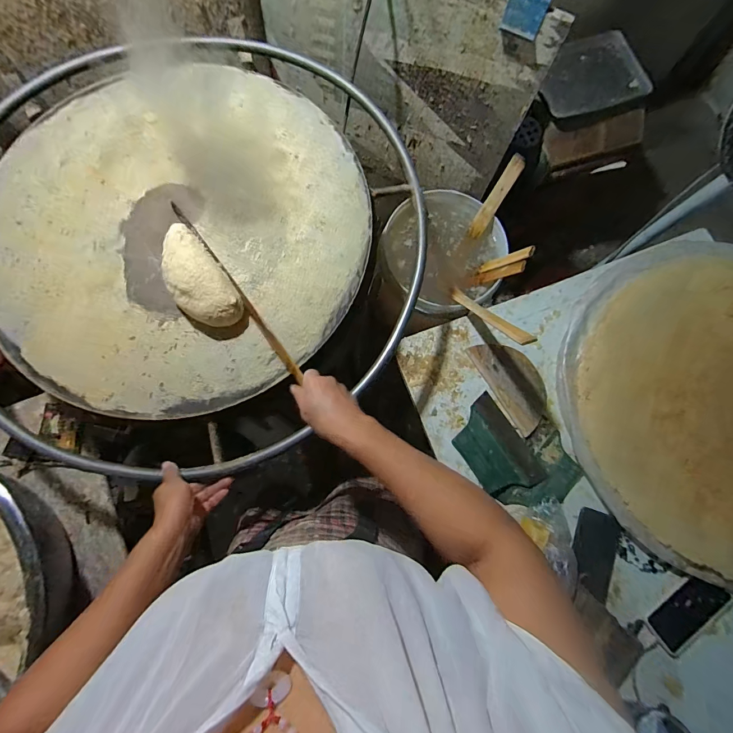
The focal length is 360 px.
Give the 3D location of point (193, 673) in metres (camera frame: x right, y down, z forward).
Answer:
(-0.105, 0.186, 0.216)

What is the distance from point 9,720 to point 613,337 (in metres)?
1.006

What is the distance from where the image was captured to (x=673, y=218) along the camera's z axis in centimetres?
95.2

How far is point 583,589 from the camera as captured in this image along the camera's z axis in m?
0.660

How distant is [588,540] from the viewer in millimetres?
696

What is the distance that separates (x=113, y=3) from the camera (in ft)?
2.298

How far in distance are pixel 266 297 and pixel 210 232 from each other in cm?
14.6

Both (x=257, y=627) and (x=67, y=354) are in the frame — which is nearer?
(x=257, y=627)

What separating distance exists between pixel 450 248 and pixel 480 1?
41.8cm

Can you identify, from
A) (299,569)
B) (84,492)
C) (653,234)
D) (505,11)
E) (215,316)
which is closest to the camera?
(299,569)

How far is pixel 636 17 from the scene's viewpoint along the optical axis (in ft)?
4.905

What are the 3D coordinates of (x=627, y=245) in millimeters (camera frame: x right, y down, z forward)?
(782, -362, 1068)

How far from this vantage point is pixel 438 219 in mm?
857

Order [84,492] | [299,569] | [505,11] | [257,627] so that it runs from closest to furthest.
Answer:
1. [257,627]
2. [299,569]
3. [505,11]
4. [84,492]

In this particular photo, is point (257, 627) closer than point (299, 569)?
Yes

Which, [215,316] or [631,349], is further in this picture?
[631,349]

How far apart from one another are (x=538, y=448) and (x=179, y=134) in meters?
0.889

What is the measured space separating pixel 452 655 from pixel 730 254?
102.2cm

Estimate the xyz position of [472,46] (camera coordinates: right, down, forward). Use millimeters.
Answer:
(203, -613, 684)

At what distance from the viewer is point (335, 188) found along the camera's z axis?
2.004 feet

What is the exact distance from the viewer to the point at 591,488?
0.701 meters

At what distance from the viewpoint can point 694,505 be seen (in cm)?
68.6

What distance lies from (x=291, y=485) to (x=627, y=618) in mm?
1035
